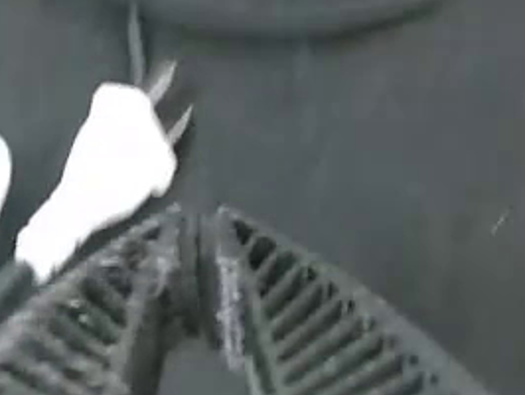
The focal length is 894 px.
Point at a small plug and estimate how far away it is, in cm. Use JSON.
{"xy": [103, 170], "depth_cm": 19.4}
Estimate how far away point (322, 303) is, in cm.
11.0
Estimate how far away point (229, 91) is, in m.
0.22
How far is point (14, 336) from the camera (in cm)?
10.0
